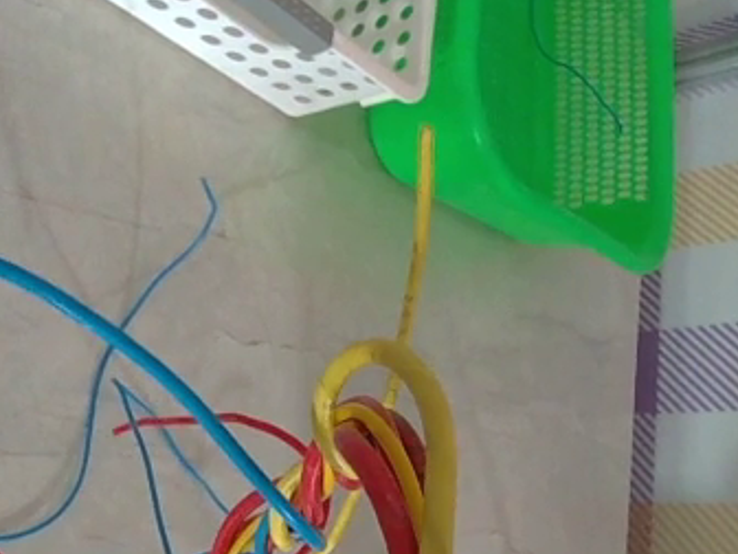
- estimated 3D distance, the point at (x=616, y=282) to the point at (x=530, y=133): 182 millimetres
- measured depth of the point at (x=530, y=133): 658 millimetres
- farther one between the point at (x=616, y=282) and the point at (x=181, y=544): the point at (x=616, y=282)
